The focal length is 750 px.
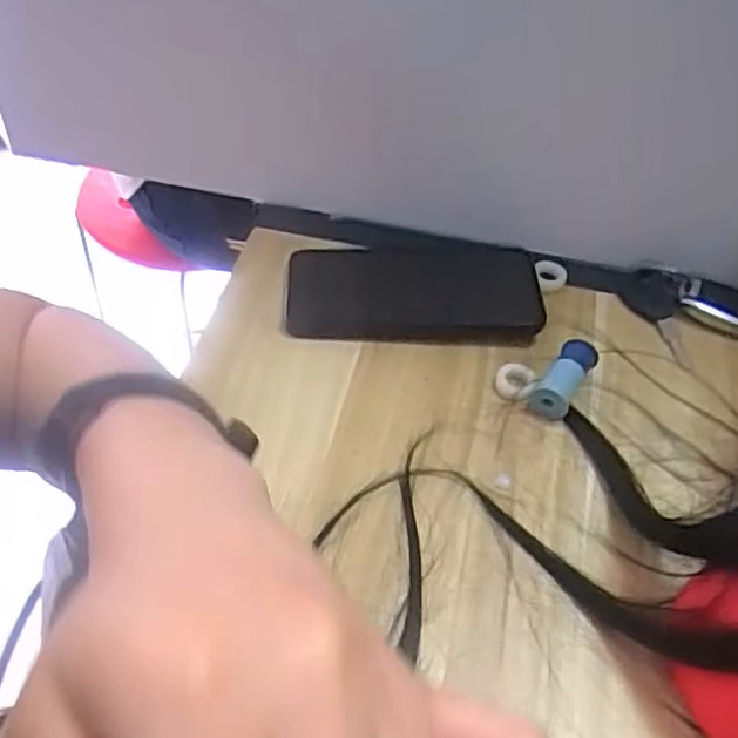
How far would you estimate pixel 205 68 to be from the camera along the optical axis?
1.394ft

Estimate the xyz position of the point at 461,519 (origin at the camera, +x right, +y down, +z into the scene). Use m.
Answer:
(0.048, 0.078, 0.386)

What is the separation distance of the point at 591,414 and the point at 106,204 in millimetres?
831

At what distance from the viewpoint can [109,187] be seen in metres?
1.036

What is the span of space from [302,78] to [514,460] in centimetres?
23.5

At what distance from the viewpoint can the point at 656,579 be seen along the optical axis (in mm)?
362

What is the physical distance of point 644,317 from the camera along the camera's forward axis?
0.504 meters

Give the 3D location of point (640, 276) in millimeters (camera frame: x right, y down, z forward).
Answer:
(179, -60, 518)

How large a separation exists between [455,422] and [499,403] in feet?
0.100

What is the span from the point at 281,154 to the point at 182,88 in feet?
0.249

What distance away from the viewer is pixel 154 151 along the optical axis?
1.775ft

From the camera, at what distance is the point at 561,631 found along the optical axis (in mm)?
351

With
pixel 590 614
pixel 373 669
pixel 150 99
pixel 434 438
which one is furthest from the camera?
pixel 150 99

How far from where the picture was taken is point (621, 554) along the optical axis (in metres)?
0.378

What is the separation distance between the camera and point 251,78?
418 millimetres

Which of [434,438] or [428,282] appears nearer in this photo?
[434,438]

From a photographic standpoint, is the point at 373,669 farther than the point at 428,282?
No

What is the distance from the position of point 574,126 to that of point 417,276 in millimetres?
139

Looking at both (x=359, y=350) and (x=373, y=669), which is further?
(x=359, y=350)

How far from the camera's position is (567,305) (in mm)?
508

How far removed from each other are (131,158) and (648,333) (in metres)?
0.384

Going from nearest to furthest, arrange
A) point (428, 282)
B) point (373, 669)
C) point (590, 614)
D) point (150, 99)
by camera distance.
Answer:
point (373, 669)
point (590, 614)
point (150, 99)
point (428, 282)

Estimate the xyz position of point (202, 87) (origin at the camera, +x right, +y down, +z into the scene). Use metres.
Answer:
(-0.097, -0.162, 0.448)
